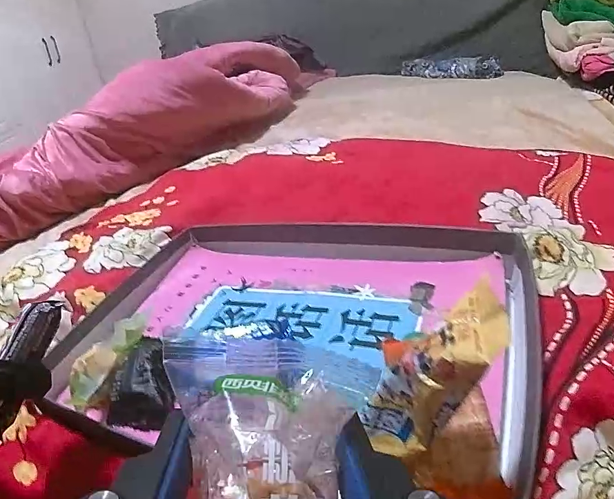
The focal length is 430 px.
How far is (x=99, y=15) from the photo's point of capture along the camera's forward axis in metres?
2.44

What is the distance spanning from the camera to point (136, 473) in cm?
7.8

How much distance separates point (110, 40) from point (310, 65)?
1.61 meters

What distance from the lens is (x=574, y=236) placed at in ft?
1.05

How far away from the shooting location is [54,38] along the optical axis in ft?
7.48

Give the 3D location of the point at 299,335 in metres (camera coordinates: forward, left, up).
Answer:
(0.278, 0.005, -0.057)

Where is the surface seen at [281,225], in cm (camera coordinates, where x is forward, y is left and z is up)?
(37.5, 2.3, 2.1)

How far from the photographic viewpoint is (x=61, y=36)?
233.0 cm

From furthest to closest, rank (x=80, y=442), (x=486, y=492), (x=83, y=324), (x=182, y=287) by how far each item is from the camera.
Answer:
1. (x=182, y=287)
2. (x=83, y=324)
3. (x=80, y=442)
4. (x=486, y=492)

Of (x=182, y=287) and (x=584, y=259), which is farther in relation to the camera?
(x=182, y=287)

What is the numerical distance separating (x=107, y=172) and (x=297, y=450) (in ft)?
2.63

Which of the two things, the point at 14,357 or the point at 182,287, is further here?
the point at 182,287

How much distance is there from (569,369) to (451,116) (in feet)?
2.51

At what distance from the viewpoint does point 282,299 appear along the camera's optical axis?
0.32 meters

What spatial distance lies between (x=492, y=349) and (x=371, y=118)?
0.86 meters

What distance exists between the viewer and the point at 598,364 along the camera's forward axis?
0.18m

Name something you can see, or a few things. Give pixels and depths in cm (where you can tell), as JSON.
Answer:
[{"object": "dark packet", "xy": [139, 387], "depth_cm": 22.2}, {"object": "clear-wrapped pastry", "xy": [267, 477]}]

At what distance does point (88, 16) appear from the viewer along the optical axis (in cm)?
245.9
